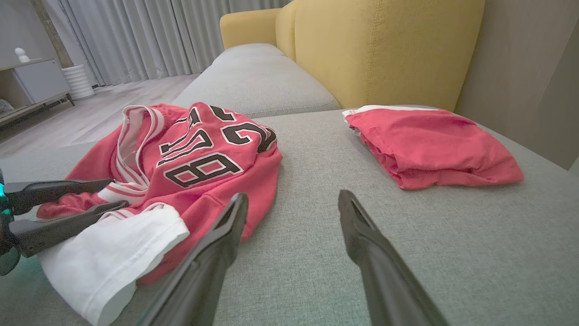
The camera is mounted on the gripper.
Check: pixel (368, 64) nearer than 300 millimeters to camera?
No
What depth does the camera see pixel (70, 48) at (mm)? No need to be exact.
Approx. 2732 millimeters
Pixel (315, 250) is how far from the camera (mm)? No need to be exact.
Approx. 186 millimeters
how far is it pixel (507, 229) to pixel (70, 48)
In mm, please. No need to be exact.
Approx. 4332 millimeters
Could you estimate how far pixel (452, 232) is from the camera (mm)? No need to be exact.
Approx. 192 millimeters
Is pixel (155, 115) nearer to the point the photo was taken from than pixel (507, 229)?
No
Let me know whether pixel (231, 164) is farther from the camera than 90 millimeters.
Yes
